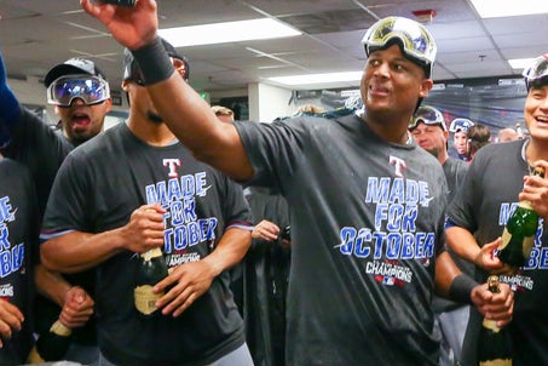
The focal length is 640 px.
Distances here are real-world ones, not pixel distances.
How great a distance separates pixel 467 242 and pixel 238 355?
43.9 inches

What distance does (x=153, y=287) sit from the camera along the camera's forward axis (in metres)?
2.48

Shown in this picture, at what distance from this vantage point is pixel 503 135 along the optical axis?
8708 millimetres

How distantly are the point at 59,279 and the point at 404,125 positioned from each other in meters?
1.61

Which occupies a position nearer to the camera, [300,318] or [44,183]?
[300,318]

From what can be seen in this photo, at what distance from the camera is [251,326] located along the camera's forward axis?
4814 millimetres

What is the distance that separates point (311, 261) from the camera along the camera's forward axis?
89.1 inches

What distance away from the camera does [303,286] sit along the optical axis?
2287mm

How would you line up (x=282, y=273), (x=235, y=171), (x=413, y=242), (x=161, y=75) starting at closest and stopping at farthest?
(x=161, y=75), (x=235, y=171), (x=413, y=242), (x=282, y=273)

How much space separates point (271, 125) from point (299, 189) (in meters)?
0.26

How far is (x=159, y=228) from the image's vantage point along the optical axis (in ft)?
7.84

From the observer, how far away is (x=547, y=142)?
109 inches

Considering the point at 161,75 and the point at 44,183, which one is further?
the point at 44,183

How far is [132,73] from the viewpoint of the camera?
2.67 m

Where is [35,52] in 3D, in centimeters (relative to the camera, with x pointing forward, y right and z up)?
(1124, -426, 233)

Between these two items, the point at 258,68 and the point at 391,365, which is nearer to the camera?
the point at 391,365

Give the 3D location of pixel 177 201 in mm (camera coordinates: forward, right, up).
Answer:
(2653, -406, -79)

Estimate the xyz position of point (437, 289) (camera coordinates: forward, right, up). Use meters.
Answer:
(2.66, 0.68, -0.44)

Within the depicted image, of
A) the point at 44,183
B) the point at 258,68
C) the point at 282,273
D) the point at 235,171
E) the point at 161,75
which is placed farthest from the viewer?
the point at 258,68

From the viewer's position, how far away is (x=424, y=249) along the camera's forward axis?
2.38 metres

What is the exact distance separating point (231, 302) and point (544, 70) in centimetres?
168

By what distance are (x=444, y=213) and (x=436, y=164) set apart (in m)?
0.20

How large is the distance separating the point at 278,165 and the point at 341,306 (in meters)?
0.54
